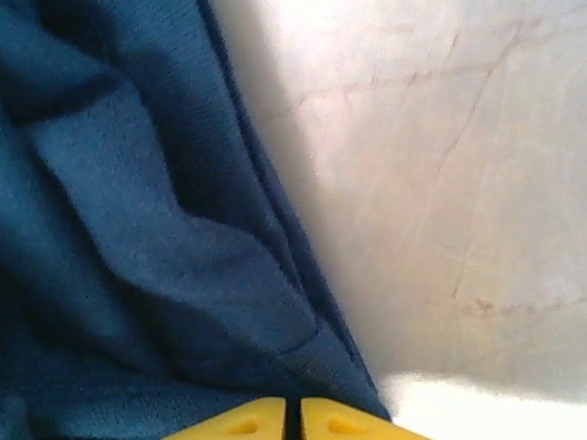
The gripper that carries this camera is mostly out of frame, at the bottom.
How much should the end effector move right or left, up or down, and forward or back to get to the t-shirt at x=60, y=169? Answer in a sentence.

The move is 3.9cm to the left, 4.2cm up and 1.6cm forward.

